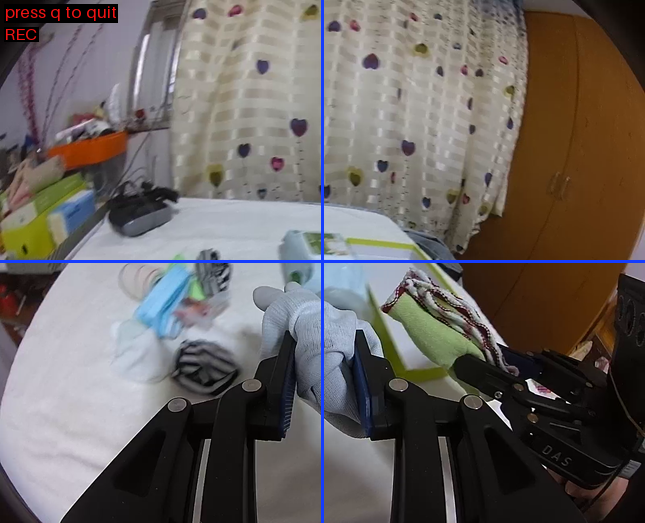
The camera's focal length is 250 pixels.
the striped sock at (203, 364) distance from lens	0.190m
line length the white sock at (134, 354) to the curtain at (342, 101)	0.799m
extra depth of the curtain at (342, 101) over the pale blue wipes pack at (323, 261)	0.330m
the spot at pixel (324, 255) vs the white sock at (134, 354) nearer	the white sock at (134, 354)
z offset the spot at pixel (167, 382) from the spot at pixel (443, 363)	0.055m
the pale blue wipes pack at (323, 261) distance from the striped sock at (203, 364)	0.180m
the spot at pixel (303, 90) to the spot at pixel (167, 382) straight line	0.791m
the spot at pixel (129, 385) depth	0.177m
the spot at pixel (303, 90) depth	0.607m
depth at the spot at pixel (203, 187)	0.647m
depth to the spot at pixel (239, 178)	0.688m
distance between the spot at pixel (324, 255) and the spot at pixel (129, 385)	0.274m
